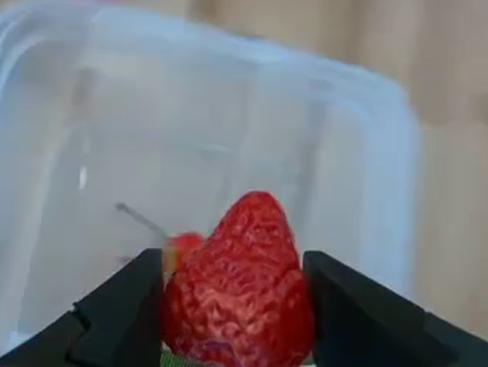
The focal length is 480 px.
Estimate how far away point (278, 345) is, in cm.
8.4
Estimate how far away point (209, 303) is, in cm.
8.6
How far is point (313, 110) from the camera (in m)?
0.264
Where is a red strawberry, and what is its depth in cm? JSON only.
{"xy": [238, 324], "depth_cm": 8.4}
